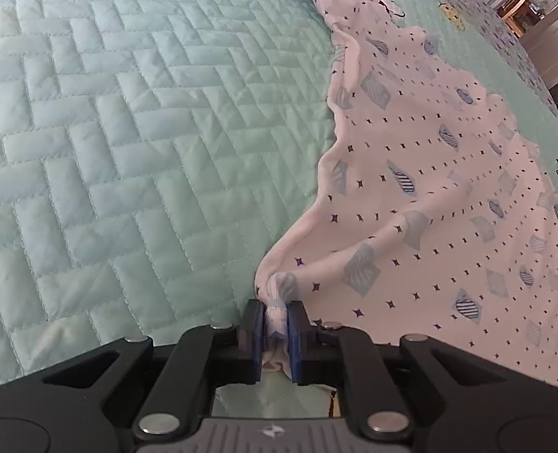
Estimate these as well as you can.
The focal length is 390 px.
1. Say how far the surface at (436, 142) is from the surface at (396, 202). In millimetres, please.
110 mm
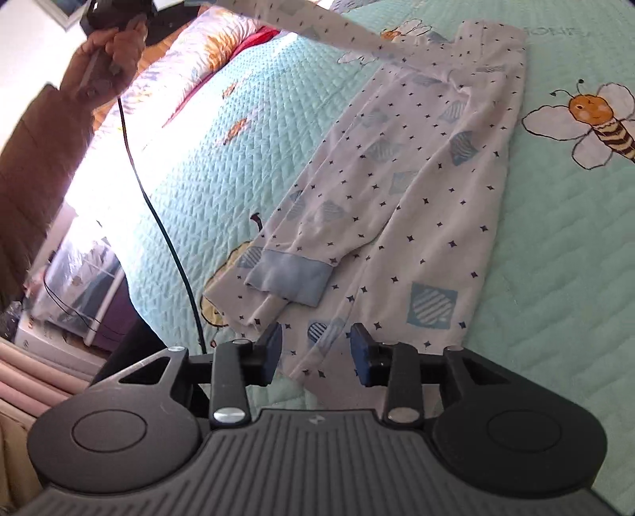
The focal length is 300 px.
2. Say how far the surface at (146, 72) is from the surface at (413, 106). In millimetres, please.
1264 mm
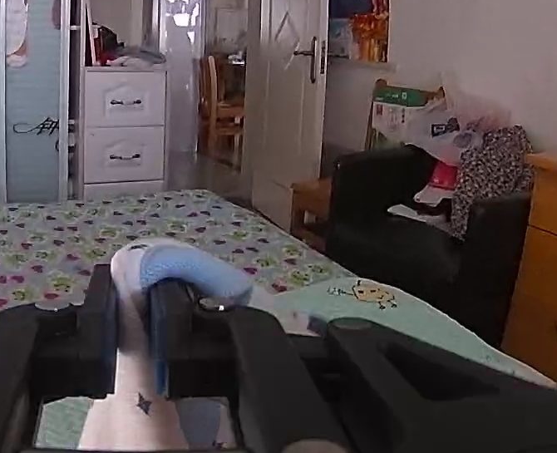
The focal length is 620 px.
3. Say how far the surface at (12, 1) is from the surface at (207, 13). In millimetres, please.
1769 mm
